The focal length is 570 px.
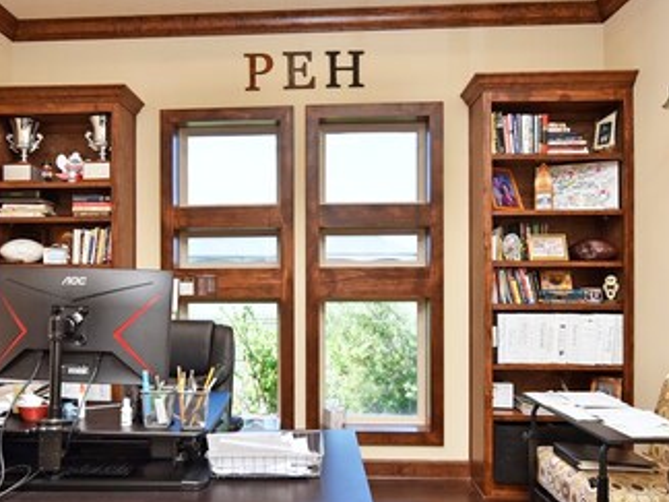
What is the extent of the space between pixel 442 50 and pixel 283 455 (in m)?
2.87

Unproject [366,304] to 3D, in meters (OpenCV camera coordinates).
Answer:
(0.19, 0.35, 3.63)

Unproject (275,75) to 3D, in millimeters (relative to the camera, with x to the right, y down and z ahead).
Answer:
(-382, -1073, 3588)

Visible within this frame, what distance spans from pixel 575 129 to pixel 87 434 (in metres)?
3.21

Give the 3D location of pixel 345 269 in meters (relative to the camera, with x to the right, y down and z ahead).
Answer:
(0.05, 0.12, 3.48)

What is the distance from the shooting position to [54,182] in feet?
10.5

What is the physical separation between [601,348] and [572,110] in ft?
4.51

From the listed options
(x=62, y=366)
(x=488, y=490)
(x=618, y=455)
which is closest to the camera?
(x=62, y=366)

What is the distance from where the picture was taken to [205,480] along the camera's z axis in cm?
143

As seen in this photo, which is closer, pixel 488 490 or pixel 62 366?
pixel 62 366

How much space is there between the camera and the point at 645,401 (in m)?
3.16

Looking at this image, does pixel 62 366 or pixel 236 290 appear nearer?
pixel 62 366

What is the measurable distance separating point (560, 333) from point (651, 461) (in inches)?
33.2

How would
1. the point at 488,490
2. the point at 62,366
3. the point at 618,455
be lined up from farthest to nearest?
the point at 488,490, the point at 618,455, the point at 62,366

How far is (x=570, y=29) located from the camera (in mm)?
3668

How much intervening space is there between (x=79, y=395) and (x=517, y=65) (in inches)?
123

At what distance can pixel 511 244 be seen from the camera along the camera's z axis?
11.0ft

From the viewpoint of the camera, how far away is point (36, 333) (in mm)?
1540

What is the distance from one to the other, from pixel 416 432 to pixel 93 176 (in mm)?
2452

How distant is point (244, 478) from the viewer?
1486 mm

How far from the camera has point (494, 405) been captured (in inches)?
127

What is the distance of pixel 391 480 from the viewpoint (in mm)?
3400

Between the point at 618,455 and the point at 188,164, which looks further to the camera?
the point at 188,164
